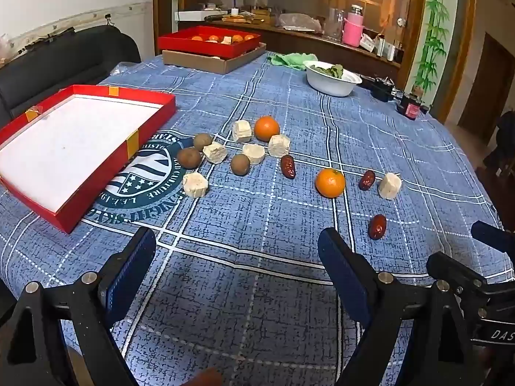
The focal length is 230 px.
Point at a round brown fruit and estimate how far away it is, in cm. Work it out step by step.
Position in the image: (190, 158)
Opposite edges: (177, 158), (201, 158)
Size in pixels = 201 - 177 = 24 px
Real size ≈ 2.6 cm
Depth = focal length × real size / size in pixels = 230 × 2.6 / 24 = 24.9 cm
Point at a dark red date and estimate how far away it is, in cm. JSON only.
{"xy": [287, 164], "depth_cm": 24.9}
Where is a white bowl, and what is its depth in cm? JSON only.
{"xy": [328, 85], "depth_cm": 44.6}
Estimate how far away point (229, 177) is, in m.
0.247
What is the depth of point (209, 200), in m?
0.219
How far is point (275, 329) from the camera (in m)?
0.124
